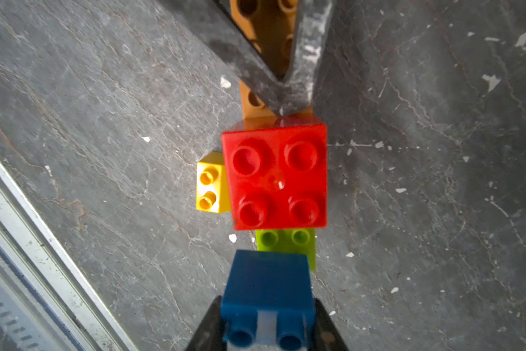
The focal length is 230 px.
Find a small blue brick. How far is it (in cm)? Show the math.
Pixel: (267, 304)
Opposite edges: (222, 297), (313, 304)
Size in the image = √((313 - 222)² + (304 - 297)²) = 91 px
Actual size ≈ 3.2 cm
Depth = focal length × actual size / size in the image = 230 × 3.2 / 91 = 8.1 cm
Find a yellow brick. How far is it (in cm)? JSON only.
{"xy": [213, 200], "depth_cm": 15.3}
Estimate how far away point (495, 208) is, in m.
0.168
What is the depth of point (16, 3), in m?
0.154
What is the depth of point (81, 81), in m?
0.166
